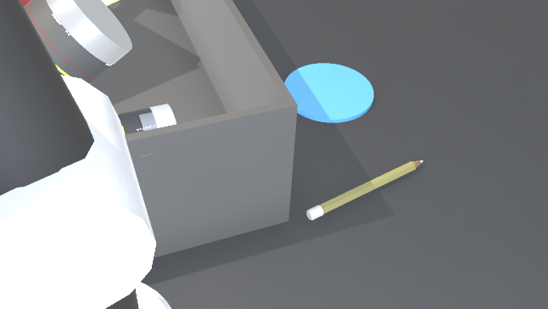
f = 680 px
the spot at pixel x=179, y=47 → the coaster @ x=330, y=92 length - 6.6 inches.
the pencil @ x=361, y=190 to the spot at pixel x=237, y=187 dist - 4.7 inches.
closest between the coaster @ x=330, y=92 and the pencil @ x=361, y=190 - The pencil.
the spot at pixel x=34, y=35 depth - 10.4 inches.
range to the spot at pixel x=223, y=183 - 19.1 inches.
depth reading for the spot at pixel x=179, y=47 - 27.7 inches.
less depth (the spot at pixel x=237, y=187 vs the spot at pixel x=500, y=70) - The spot at pixel x=237, y=187.
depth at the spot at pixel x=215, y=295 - 19.3 inches.
